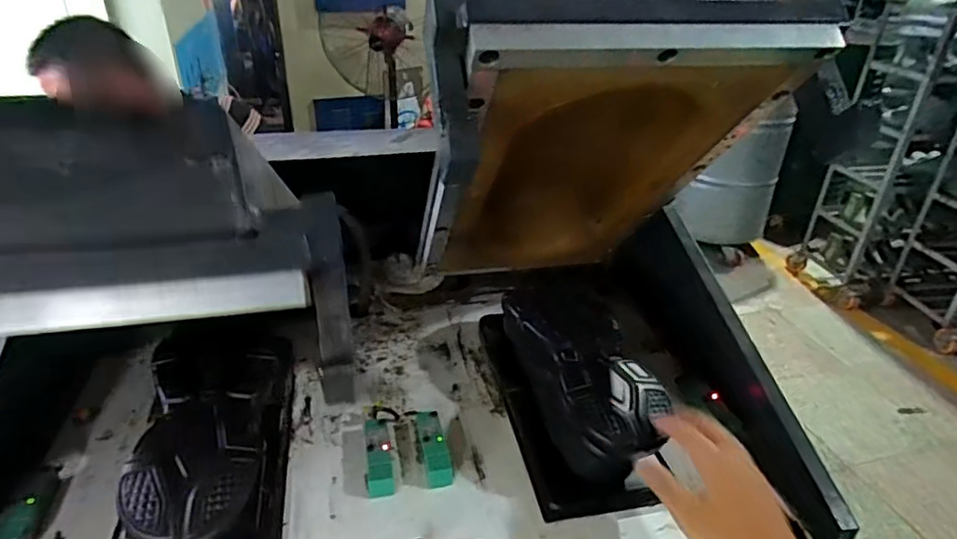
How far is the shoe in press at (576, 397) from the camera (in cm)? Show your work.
Opposite edges: (510, 291), (628, 476)
Physical span ~ 25.1 cm
Apparent span = sqrt((628 - 510)**2 + (476 - 291)**2) = 219 px
Focal length ~ 570 px
Depth = focal length * physical span / apparent span = 570 * 25.1 / 219 = 65.3 cm
